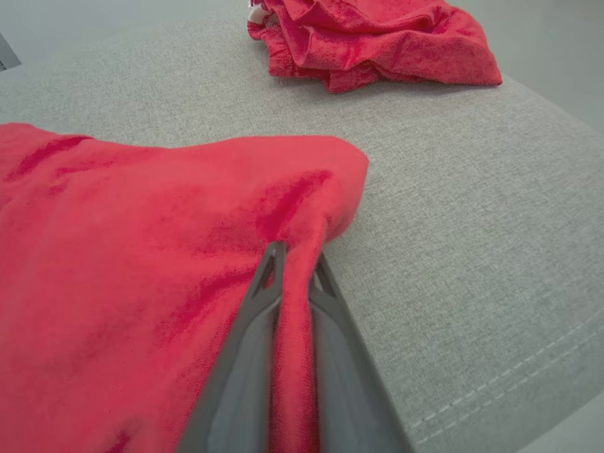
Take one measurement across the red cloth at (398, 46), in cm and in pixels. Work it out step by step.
Actual size ≈ 14.5 cm
Endpoints: (267, 46), (487, 46)
Apparent size = 487 - 267 = 220 px
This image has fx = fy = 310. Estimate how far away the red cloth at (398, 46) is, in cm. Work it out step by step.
Distance = focal length * actual size / apparent size = 310 * 14.5 / 220 = 20.4 cm
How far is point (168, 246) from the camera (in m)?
0.114
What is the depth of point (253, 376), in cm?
6.2
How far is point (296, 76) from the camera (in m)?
0.224
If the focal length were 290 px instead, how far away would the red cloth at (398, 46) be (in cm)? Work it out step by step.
Distance = focal length * actual size / apparent size = 290 * 14.5 / 220 = 19.1 cm
